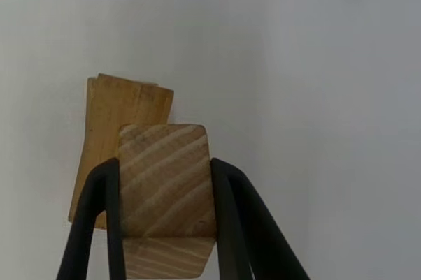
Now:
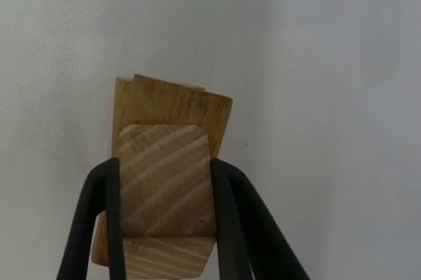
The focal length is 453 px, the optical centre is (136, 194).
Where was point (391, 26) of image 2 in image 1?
[313, 33]
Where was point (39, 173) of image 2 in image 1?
[31, 156]
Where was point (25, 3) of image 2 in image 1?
[18, 20]
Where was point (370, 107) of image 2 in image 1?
[301, 99]
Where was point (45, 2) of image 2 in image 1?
[34, 18]
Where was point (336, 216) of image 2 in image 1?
[277, 190]
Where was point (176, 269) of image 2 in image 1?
on the gripper
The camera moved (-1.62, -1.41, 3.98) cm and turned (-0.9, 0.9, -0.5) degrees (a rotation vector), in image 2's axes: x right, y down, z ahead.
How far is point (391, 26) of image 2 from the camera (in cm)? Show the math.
Match in image 1: (313, 33)
Lens distortion: small
With the camera's turn undone = (313, 33) rotated by (0.9, -0.9, 0.5) degrees = (307, 27)
Parallax in x = 307 - 391 = -84 px
Pixels from centre = 307 - 136 = 171 px
Depth = (focal length * move right - pixels from centre * move ahead) / parallax = (453 * (-1.62) - 171 * 3.98) / (-84) = (-733.86 - 680.58) / (-84) = -1414.44 / (-84) = 16.8 cm
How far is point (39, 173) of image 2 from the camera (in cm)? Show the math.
Match in image 1: (31, 156)
Lens distortion: small
With the camera's turn undone = (31, 156) rotated by (0.9, -0.9, 0.5) degrees = (24, 148)
Parallax in y = 148 - 173 = -25 px
Pixels from centre = 148 - 194 = -46 px
Depth = (focal length * move down - pixels from centre * move ahead) / parallax = (453 * (-1.41) - (-46) * 3.98) / (-25) = (-638.73 - (-183.08)) / (-25) = -455.65 / (-25) = 18.2 cm
